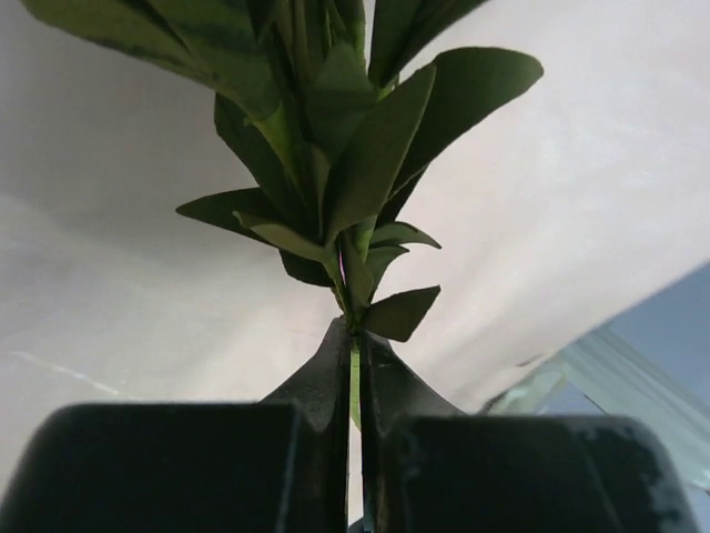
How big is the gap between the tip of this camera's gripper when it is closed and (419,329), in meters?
0.114

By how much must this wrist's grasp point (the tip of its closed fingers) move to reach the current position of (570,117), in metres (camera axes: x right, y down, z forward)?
(0.094, -0.085, 0.041)

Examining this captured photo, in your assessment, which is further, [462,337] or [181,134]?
[462,337]

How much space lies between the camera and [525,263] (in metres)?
0.286

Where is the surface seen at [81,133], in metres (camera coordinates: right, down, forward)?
(-0.058, -0.028, 0.090)

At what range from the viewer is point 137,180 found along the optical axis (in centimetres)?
10.3

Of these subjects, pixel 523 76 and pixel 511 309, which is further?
pixel 511 309

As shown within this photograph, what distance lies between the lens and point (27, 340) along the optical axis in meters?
0.112

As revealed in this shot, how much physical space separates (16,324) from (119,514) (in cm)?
10.5

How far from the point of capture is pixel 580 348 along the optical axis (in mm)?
539

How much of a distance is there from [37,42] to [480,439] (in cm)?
9.6

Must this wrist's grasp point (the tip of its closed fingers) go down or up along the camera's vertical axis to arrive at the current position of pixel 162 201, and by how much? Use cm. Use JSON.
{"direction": "up", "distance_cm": 3.6}

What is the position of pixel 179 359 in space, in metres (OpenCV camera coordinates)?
(-0.063, 0.031, 0.150)

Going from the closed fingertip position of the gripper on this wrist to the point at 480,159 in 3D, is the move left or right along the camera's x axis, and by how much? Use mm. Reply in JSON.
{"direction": "right", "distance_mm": 51}

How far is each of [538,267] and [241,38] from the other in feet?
0.874

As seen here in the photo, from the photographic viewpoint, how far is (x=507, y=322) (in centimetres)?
35.0

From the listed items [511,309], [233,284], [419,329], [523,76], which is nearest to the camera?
[523,76]

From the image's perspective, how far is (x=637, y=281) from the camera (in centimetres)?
35.2

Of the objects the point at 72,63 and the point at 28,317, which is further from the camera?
the point at 28,317

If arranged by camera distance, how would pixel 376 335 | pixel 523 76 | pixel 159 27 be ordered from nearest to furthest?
pixel 159 27 → pixel 523 76 → pixel 376 335

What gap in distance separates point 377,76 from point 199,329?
0.334 ft

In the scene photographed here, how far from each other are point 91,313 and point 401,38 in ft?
0.346

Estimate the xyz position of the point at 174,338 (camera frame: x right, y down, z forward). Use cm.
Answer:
(-6.2, 2.3, 14.3)

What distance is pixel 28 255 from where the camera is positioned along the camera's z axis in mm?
99

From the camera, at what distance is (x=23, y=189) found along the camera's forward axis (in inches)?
3.53

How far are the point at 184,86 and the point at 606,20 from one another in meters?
0.144

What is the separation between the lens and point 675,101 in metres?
0.208
